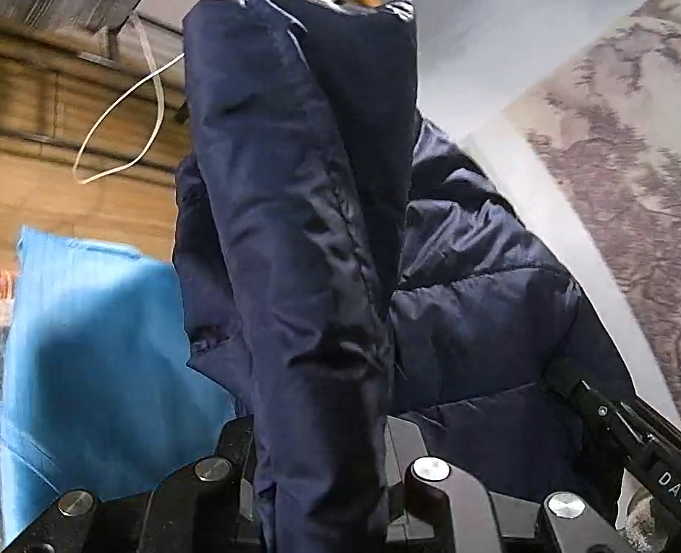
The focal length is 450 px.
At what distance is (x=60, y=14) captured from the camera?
14.69 inches

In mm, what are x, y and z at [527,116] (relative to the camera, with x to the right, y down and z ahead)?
(427, -361, 905)

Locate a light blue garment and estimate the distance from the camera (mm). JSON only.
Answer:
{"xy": [93, 362], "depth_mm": 162}

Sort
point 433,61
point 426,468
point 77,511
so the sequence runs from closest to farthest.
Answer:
1. point 77,511
2. point 426,468
3. point 433,61

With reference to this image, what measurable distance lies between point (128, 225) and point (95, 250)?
645 millimetres

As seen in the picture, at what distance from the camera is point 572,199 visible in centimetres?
83.4

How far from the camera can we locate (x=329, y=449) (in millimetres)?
67

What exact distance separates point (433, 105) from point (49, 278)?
1.058 metres

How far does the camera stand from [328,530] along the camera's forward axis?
6.4 centimetres

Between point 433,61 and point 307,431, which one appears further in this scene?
point 433,61

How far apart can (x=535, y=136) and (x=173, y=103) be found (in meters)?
0.906

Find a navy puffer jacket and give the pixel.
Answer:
(309, 263)

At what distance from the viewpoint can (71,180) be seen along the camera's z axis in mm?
712

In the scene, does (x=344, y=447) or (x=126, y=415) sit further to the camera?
(x=126, y=415)

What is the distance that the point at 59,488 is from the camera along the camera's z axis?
4.76 inches

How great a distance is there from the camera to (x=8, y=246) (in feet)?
1.809

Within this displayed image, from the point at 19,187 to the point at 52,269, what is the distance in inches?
24.29

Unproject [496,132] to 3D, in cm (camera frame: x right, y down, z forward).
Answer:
(36.3, -33.3, 95.4)

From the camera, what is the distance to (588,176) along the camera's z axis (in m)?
0.814
